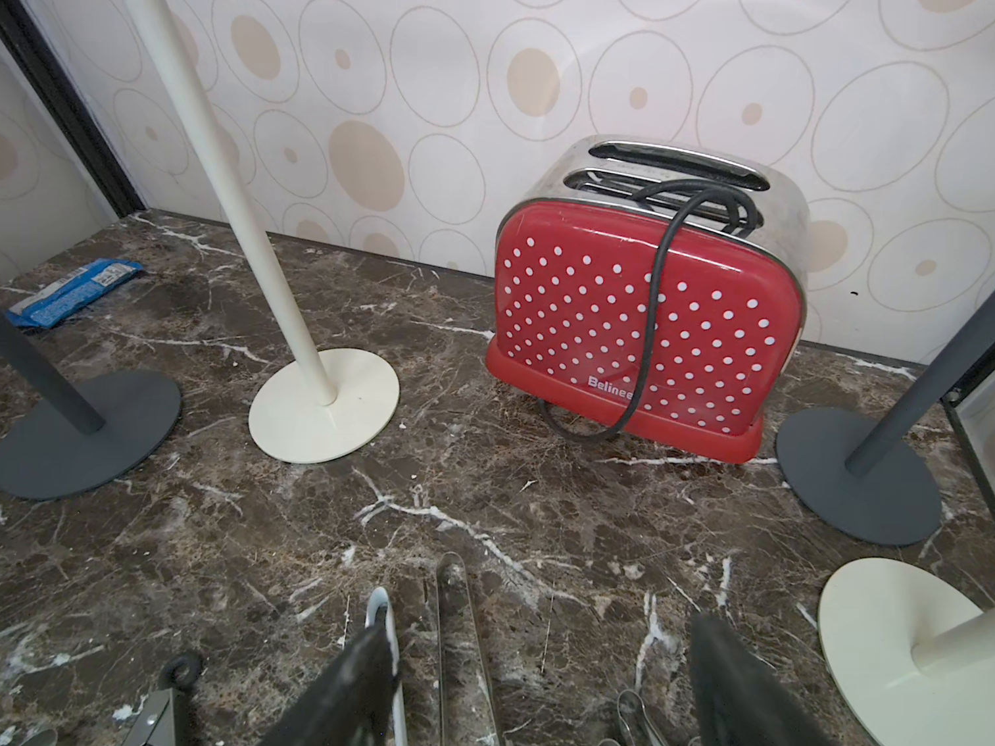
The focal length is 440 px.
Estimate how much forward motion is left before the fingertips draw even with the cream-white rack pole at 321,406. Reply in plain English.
In the gripper's forward direction, the gap from the tips to the cream-white rack pole at 321,406 measures 0.32 m.
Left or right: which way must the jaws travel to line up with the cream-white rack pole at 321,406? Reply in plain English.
To center on the cream-white rack pole at 321,406, the arm must translate left.
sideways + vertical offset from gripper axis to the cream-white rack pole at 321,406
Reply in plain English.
The in-plane displacement from the gripper axis to the cream-white rack pole at 321,406 amounts to 0.22 m left and 0.12 m down.
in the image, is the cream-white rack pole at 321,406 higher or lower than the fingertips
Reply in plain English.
The cream-white rack pole at 321,406 is higher in the image.
